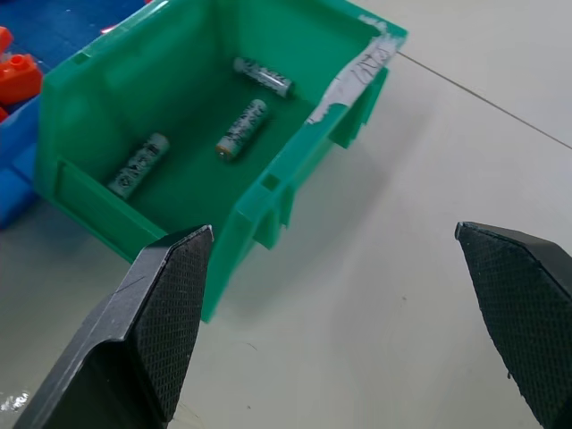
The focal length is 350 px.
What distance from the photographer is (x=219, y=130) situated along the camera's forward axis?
248 mm

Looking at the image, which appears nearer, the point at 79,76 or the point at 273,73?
the point at 79,76

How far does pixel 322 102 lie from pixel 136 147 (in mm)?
123

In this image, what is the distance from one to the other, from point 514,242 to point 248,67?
0.230 metres

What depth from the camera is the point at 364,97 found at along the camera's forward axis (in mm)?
219

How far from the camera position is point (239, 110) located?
25.7 cm

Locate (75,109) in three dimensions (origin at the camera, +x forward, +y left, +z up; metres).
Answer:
(0.172, 0.101, 0.052)

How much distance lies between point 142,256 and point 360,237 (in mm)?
165

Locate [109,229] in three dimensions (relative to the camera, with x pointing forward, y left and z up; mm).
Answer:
(167, 82, -7)

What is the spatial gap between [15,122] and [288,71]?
16.9 cm

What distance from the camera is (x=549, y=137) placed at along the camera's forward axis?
0.273 metres

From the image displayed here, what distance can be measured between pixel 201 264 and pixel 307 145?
9.4 cm

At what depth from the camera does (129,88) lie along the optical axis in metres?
0.196

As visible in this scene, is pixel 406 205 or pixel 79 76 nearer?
pixel 79 76

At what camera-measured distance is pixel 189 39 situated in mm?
222

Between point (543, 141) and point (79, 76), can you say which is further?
point (543, 141)

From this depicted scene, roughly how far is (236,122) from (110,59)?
8.6cm

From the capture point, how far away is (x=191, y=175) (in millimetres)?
229

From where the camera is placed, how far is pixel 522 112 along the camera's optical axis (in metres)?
0.282

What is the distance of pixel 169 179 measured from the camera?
0.743ft

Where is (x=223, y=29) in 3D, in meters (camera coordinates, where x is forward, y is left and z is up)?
(0.243, 0.040, 0.129)
